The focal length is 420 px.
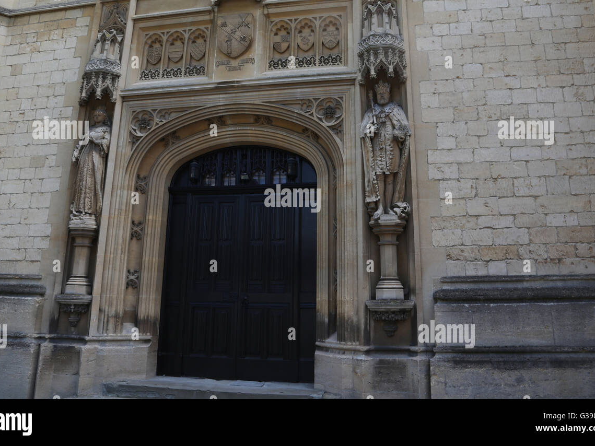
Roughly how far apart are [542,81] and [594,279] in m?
3.15

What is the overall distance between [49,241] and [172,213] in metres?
2.16

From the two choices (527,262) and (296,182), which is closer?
(527,262)

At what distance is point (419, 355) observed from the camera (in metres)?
6.01

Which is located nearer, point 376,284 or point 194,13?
point 376,284

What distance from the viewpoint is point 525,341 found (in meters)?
5.74

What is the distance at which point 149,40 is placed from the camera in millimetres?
8192

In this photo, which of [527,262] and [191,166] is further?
[191,166]

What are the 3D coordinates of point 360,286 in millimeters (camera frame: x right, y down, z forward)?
(962, 968, 6395)

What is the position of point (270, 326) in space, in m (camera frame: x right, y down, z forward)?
(-0.47, 1.79, 7.21)

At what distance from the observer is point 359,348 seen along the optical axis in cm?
611

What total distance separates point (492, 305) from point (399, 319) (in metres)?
1.29

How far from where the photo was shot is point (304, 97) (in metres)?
7.31

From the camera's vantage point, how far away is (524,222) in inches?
246

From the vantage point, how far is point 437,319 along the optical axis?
599cm

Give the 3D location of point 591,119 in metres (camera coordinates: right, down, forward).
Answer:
(4.50, -1.59, 6.46)

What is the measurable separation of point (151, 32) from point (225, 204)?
3.73 metres

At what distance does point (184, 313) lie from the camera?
24.6 ft

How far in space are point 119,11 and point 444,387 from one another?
8752 mm

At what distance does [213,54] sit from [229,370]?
227 inches

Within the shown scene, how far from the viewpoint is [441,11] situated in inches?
284
